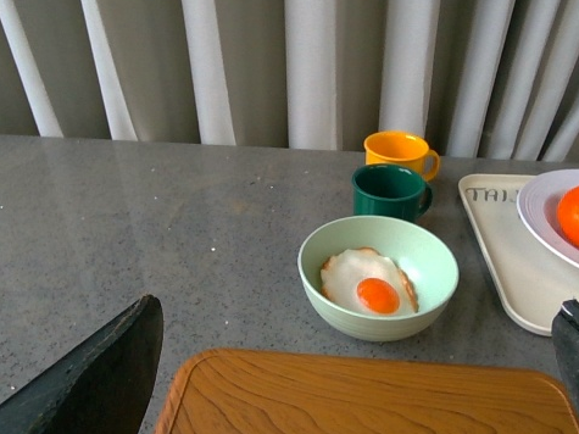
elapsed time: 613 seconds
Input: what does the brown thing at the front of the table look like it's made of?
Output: it looks like it's made of wood, going by the grain.
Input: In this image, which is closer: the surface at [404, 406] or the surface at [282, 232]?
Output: the surface at [404, 406]
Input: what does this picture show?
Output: it shows a grey table with a fried egg in a pale green bowl, two mugs, a tray with a dish on it and a wooden board, seen from between a gripper's dark fingers.
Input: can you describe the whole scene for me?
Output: a speckled grey tabletop holds a pale green bowl with a fried egg in it, with a green mug and a yellow mug just behind. to the right there's a cream tray with a light-coloured dish holding something round and orange, and a brown wooden board sits at the front. pale curtains hang behind the table, and dark gripper fingers poke in at both sides.
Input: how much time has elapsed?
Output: 613 seconds
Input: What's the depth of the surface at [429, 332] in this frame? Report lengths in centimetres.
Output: 40 cm
